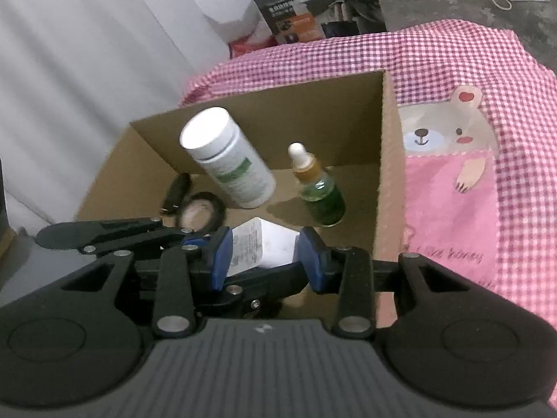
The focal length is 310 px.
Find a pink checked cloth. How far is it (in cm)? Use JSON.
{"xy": [465, 74], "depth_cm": 30.0}
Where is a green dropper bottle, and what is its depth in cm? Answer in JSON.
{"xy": [319, 190], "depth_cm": 25.0}
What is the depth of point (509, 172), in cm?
21.5
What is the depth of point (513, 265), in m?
0.177
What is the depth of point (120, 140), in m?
0.354
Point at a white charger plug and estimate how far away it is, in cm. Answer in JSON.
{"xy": [266, 246], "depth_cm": 16.2}
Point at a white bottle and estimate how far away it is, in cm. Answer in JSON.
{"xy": [228, 165], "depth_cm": 28.9}
